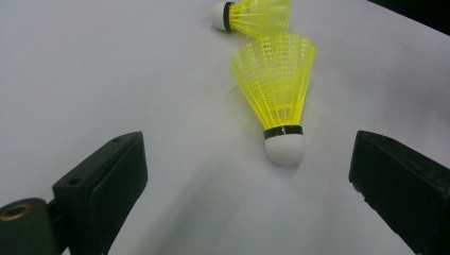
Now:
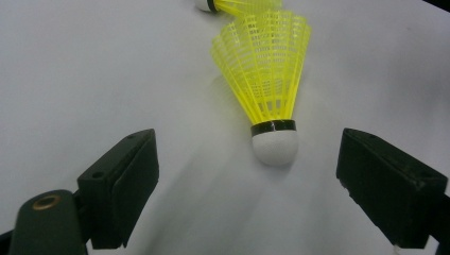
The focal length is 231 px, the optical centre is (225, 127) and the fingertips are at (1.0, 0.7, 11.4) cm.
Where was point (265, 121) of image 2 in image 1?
[276, 126]
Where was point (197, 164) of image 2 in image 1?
[211, 165]
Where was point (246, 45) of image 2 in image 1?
[261, 62]
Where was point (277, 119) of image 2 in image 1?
[287, 124]
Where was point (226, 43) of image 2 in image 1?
[244, 60]
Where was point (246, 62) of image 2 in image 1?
[261, 76]
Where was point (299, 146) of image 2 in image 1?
[306, 148]
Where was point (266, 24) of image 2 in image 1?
[279, 45]
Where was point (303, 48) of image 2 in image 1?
[309, 65]
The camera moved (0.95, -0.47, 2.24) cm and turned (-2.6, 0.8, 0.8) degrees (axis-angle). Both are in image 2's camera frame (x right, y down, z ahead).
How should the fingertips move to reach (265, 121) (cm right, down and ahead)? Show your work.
Same point in image 1: (276, 126)
Lens distortion: small
Corrected for the turn = (276, 126) rotated by (2.6, -0.8, -0.8) degrees = (273, 115)
Parallax in x = 273 - 265 = 8 px, too small to triangulate
Depth ≈ 13.0 cm
Right of the camera = (x - centre x) × depth / focal length = (265 - 225) × 13.0 / 231 = 2.3 cm
Down from the camera = (y - centre y) × depth / focal length = (121 - 127) × 13.0 / 231 = -0.3 cm
From the fingertips = (right, down, depth) - fingertips = (2.3, -0.3, 13.0) - (1.0, 0.7, 11.4) = (1.3, -1.0, 1.6) cm
Between the fingers? no
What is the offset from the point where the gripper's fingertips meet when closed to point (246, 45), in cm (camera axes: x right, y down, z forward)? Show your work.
Same point in image 1: (261, 62)
Lens distortion: small
Corrected for the turn = (261, 62) rotated by (2.6, -0.8, -0.8) degrees = (257, 50)
Parallax in x = 257 - 246 = 11 px
Pixels from centre = 257 - 225 = 32 px
Depth = (focal length × move right - pixels from centre × move ahead) / parallax = (231 × 0.95 - 32 × 2.24) / 11 = (219.45 - 71.68) / 11 = 147.77 / 11 = 13.4 cm
Right of the camera = (x - centre x) × depth / focal length = (246 - 225) × 13.4 / 231 = 1.2 cm
Down from the camera = (y - centre y) × depth / focal length = (45 - 127) × 13.4 / 231 = -4.8 cm
From the fingertips = (right, down, depth) - fingertips = (1.2, -4.8, 13.4) - (1.0, 0.7, 11.4) = (0.2, -5.5, 2.0) cm
Between the fingers? no
